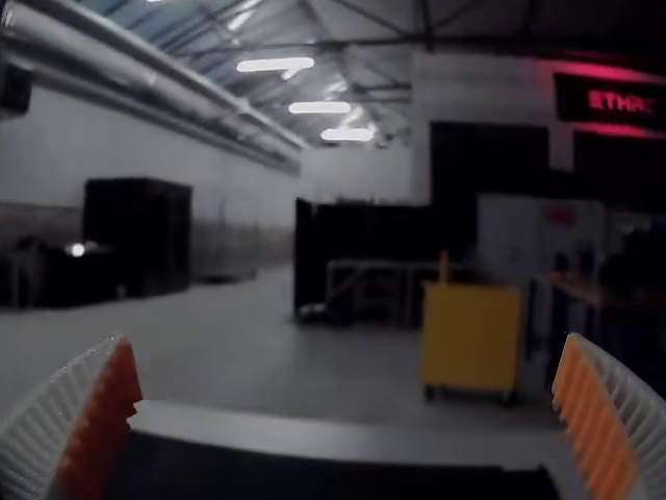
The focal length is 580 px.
What is the distance between the camera and pixel <517, 451>?
=> I'd say 1055 millimetres.
please estimate depth for pixel <535, 469>
=> 920 millimetres, roughly.
Let me know the depth of pixel <164, 467>.
=> The camera is 891 millimetres from pixel <164, 467>.
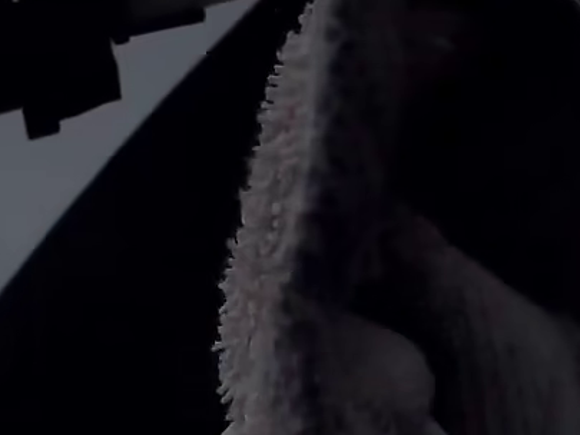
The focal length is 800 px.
What is the distance between the camera and pixel <80, 142>?
=> I'd say 438 millimetres.
please estimate depth for pixel <32, 176>
=> 460 millimetres, roughly.
Let me know the depth of pixel <166, 52>.
=> The camera is 426 millimetres from pixel <166, 52>.
